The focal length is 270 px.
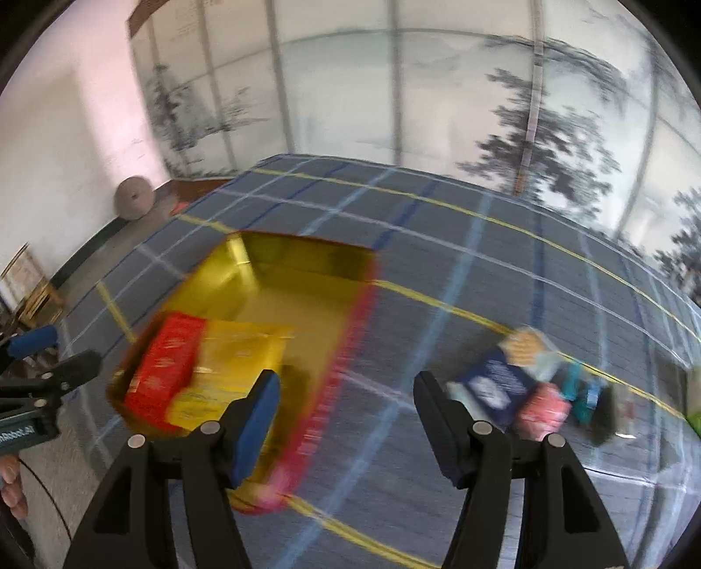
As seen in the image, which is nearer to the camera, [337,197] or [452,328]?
[452,328]

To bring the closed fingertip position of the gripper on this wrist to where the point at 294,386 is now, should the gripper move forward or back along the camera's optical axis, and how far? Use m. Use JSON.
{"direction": "forward", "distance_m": 0.082}

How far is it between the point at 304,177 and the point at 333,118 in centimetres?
63.9

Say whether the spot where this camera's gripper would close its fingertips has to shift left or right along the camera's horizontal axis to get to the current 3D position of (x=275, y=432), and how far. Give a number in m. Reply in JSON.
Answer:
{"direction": "left", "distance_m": 0.054}

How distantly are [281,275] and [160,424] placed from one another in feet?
0.670

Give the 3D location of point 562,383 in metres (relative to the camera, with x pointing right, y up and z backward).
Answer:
(0.204, -0.076, -0.183)

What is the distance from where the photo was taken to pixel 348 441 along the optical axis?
0.586 ft

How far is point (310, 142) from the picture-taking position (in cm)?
103.3

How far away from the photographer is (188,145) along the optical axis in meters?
1.349

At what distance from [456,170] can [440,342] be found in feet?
2.875

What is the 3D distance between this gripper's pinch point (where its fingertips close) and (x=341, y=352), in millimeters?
51

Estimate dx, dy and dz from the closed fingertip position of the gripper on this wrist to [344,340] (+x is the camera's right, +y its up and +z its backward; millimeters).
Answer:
(-2, 10, -54)

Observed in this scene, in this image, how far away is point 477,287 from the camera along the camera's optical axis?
27.2 centimetres

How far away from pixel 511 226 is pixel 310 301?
1.091ft

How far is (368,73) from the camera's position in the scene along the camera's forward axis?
28.31 inches

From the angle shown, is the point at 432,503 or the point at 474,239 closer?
the point at 432,503

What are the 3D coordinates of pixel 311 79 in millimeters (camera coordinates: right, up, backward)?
(-136, 900, -799)

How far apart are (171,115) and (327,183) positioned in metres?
1.679

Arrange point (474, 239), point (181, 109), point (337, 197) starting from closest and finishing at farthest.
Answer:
point (474, 239)
point (337, 197)
point (181, 109)

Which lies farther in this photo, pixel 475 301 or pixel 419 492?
pixel 475 301

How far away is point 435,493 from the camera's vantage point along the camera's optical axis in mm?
144

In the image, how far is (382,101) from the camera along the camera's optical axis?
0.790m

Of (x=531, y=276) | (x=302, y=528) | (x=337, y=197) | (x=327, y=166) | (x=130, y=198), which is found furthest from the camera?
(x=130, y=198)

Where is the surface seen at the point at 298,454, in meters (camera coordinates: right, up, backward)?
(-0.028, -0.092, -0.143)

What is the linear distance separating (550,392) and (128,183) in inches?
122.32

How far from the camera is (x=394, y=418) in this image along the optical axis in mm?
188

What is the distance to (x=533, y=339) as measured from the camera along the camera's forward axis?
0.665 ft
